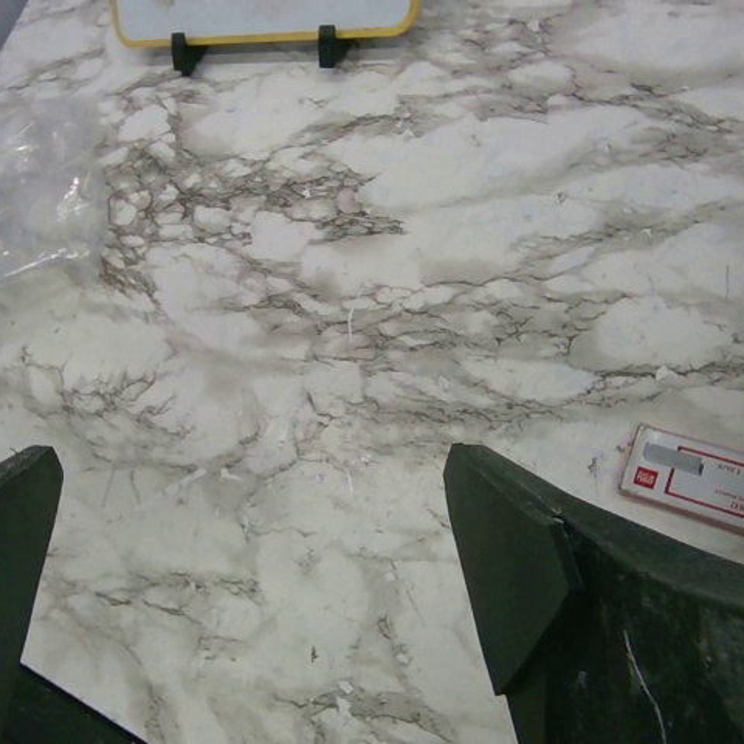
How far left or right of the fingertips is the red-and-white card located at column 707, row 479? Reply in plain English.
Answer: I need to move sideways to line up with the red-and-white card located at column 707, row 479, and the move is 222 millimetres to the right.
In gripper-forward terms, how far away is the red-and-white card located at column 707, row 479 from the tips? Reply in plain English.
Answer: Along the tool axis, the red-and-white card located at column 707, row 479 sits beyond the tool tip by 91 millimetres.
